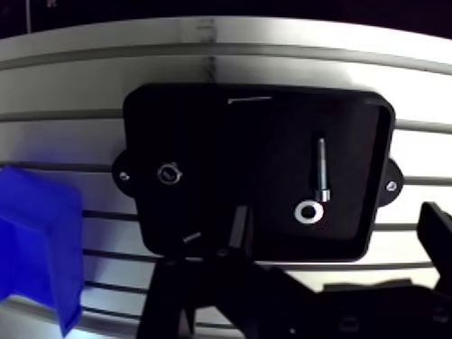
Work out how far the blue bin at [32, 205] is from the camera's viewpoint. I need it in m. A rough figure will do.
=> 0.24 m
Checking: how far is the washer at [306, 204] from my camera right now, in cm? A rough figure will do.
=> 28 cm
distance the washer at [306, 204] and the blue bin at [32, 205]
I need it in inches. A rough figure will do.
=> 9 in
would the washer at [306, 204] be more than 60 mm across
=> No
